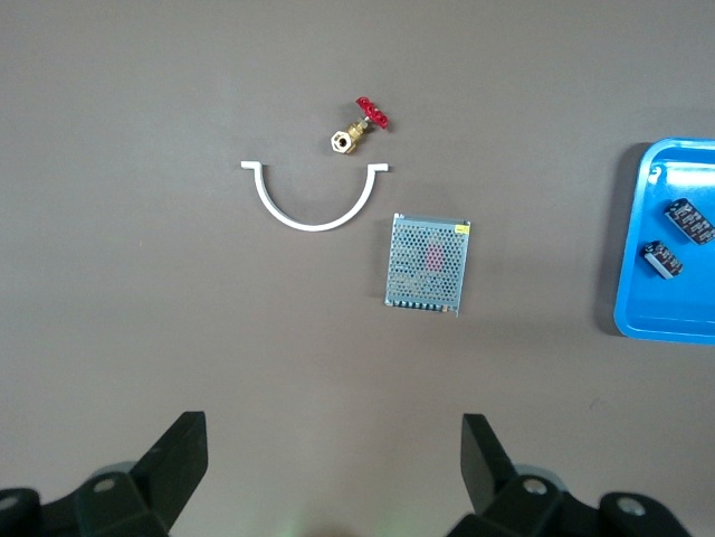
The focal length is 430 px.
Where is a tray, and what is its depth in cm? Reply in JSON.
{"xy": [656, 308], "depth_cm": 60.4}
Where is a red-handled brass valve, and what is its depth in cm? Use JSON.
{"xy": [343, 142], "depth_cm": 57.9}
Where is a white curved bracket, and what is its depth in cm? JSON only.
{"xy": [249, 165], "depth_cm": 58.1}
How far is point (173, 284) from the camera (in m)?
0.64
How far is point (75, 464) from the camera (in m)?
0.70
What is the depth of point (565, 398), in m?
0.64
